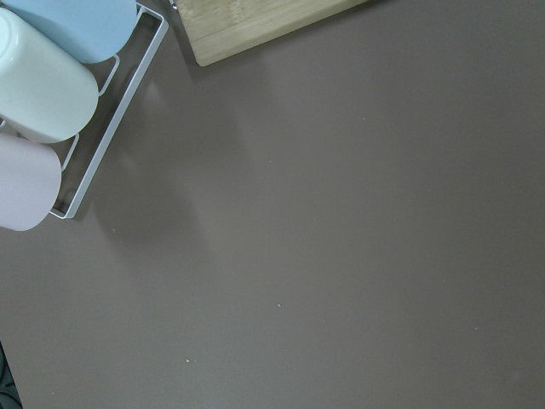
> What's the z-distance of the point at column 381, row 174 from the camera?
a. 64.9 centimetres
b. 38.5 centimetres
b. 38.5 centimetres
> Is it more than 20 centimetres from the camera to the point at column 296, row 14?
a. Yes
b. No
a. Yes
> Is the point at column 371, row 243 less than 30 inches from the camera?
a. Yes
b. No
a. Yes
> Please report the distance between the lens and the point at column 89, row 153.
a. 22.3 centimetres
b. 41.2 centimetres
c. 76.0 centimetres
b. 41.2 centimetres
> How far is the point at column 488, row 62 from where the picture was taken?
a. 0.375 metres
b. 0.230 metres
a. 0.375 metres
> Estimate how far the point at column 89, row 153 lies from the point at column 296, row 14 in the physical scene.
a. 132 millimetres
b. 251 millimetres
b. 251 millimetres
